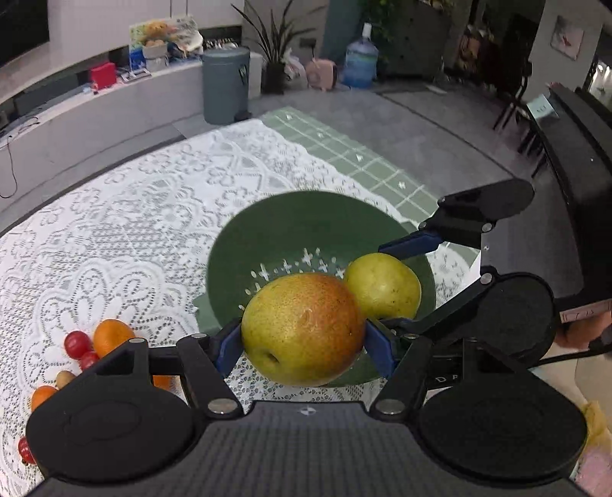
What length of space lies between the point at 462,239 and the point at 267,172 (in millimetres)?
332

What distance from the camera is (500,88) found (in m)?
3.302

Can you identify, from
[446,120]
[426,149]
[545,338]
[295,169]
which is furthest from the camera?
[446,120]

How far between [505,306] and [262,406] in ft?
0.375

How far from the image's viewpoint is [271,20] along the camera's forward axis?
136.0 centimetres

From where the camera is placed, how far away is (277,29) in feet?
4.606

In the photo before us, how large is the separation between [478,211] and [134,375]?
0.202 meters

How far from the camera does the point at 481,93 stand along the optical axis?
3346 mm

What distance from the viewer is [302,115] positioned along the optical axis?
23.46 inches

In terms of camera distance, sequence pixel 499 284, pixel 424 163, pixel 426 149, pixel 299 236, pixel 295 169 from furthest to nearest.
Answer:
pixel 426 149 → pixel 424 163 → pixel 295 169 → pixel 299 236 → pixel 499 284

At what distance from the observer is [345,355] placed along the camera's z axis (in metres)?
0.117

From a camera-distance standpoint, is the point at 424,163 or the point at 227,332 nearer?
the point at 227,332

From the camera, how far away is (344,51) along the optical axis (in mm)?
2025

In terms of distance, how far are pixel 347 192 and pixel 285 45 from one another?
5.385ft

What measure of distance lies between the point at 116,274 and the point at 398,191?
0.430 meters

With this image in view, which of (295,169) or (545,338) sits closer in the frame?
(545,338)

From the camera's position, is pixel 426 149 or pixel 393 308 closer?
pixel 393 308

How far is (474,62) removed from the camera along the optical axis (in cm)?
330.4

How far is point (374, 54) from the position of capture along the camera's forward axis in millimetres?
1809

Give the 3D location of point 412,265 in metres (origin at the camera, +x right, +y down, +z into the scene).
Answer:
(0.099, 0.009, 0.257)

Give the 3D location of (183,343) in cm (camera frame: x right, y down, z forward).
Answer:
(-4.5, 3.2, 9.3)

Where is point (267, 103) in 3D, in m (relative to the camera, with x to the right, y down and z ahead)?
(-0.246, -0.955, 1.599)

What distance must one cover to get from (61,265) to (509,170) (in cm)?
228.2
